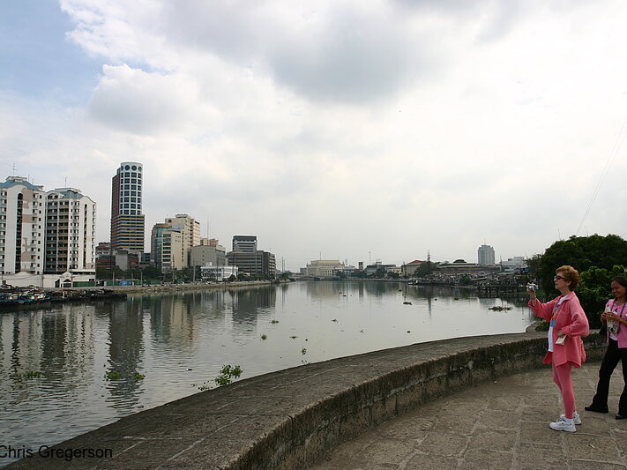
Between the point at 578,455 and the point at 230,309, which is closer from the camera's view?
the point at 578,455

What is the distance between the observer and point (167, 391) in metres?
16.6

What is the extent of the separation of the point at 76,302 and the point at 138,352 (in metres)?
45.7

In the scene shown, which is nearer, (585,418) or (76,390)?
(585,418)

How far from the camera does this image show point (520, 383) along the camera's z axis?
18.2 ft

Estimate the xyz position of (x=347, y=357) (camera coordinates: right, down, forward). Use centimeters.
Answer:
(49, 172, 602)

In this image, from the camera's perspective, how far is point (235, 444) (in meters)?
2.51

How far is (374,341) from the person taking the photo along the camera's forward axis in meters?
28.5

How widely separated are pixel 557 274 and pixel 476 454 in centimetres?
189

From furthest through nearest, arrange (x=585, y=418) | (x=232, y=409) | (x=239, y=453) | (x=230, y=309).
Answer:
(x=230, y=309)
(x=585, y=418)
(x=232, y=409)
(x=239, y=453)

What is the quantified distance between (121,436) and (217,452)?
3.48 ft

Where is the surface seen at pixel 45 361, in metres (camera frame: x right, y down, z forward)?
(-13.85, 6.58, 22.63)

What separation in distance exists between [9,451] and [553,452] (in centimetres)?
1297

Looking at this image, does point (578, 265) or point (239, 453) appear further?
point (578, 265)

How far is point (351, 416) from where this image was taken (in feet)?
12.3

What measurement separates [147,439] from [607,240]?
43.4 metres

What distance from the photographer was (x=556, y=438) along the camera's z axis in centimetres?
363

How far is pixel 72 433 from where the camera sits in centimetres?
1265

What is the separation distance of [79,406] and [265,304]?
46.9m

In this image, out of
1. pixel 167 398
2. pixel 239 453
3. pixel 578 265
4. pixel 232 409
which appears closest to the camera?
pixel 239 453

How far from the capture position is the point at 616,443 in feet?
11.5

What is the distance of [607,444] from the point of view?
348cm

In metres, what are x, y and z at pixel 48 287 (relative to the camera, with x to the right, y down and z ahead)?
(-48.30, 9.54, 79.98)
